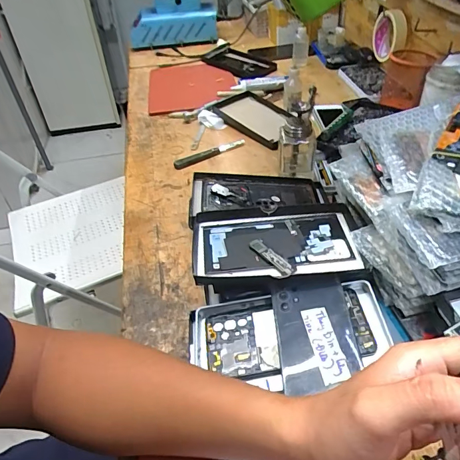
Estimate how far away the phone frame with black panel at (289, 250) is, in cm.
43.4
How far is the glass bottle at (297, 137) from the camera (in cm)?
57.9
